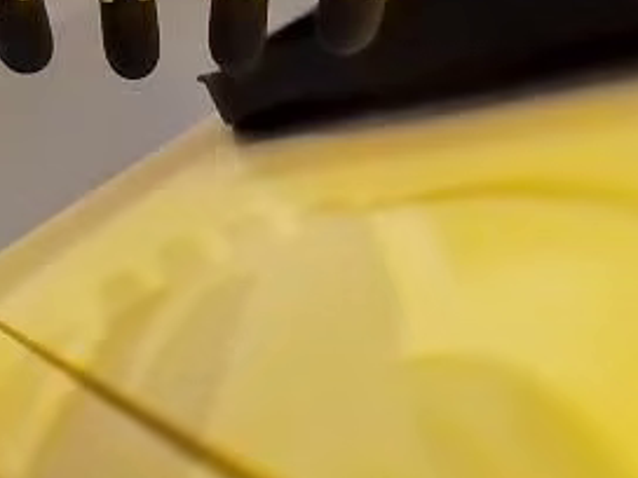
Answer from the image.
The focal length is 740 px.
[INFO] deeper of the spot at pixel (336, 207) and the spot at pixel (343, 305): the spot at pixel (336, 207)
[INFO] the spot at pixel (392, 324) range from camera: 17.6 cm
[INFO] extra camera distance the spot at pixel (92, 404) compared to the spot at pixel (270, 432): 3.1 cm
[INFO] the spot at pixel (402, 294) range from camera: 18.5 cm
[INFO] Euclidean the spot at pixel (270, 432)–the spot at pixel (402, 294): 4.8 cm
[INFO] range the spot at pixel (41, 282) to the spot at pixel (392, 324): 15.1 cm
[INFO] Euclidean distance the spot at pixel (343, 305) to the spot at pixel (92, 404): 7.0 cm
